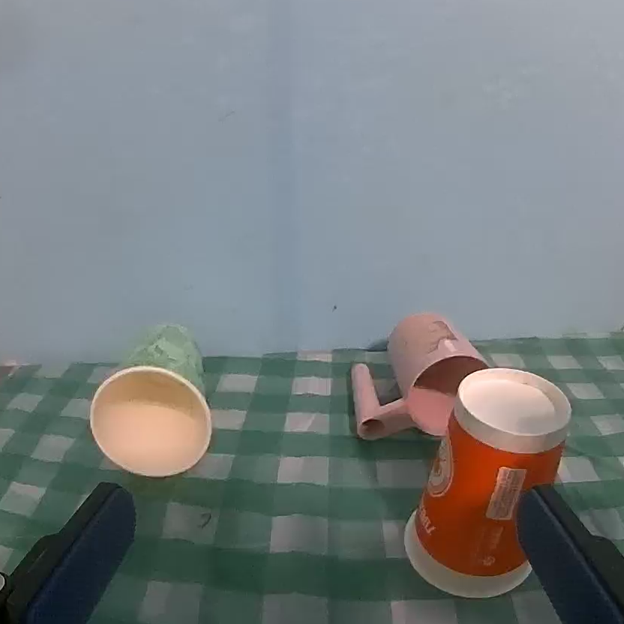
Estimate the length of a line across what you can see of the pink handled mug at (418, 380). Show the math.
Actual size ≈ 11.1 cm
Edges: (360, 436), (464, 337)
Apparent size = √((464 − 360)² + (436 − 337)²) = 144 px
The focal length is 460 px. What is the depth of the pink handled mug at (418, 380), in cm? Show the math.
Distance from the camera = focal length × actual size / apparent size = 460 × 11.1 / 144 = 35.5 cm
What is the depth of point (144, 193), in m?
0.391
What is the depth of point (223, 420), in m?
0.372
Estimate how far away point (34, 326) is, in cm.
43.8
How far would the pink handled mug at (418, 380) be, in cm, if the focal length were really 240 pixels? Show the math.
Distance from the camera = focal length × actual size / apparent size = 240 × 11.1 / 144 = 18.5 cm
